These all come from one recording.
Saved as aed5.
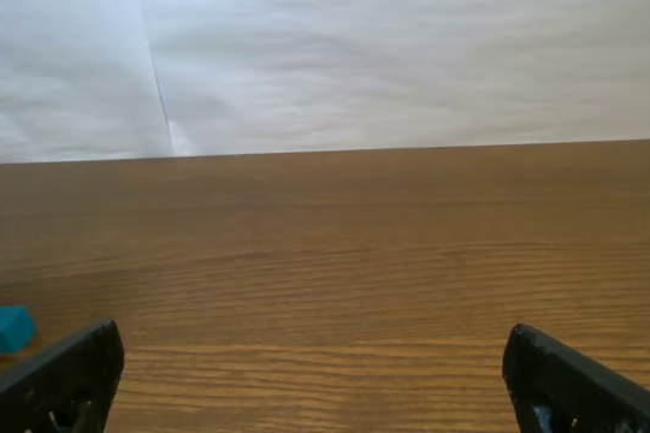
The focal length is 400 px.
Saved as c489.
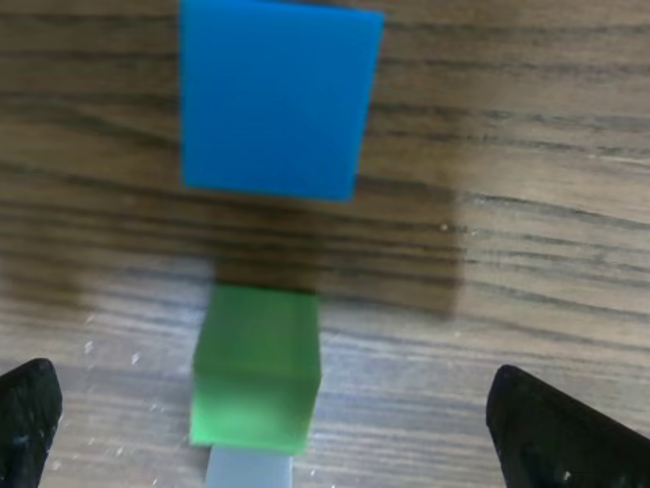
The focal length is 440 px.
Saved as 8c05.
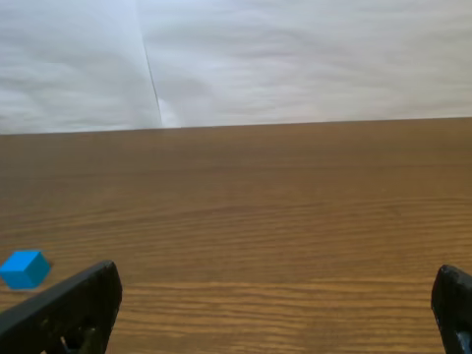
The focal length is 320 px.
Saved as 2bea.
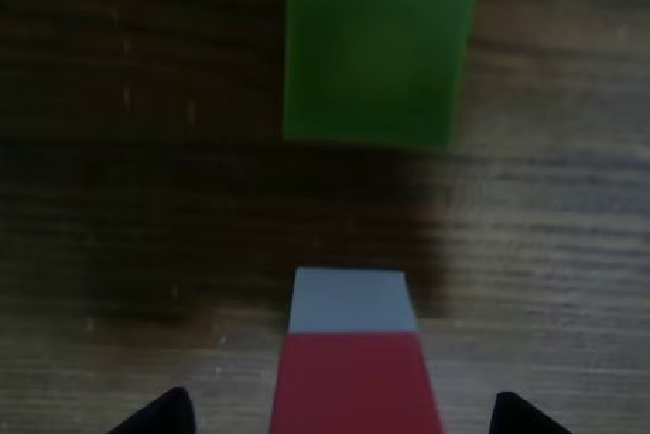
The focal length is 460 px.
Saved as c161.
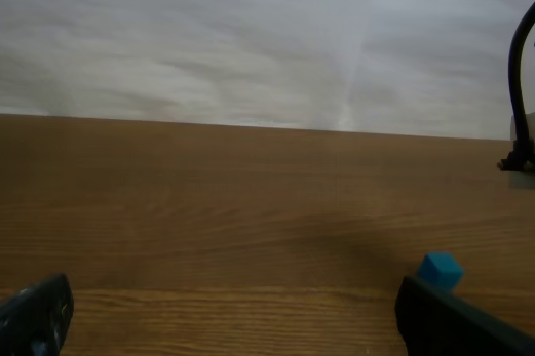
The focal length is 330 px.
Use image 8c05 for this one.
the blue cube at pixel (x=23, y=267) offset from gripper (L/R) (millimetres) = 245 to the left
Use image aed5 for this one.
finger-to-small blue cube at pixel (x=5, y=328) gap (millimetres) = 323
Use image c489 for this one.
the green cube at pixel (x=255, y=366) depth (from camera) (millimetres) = 87
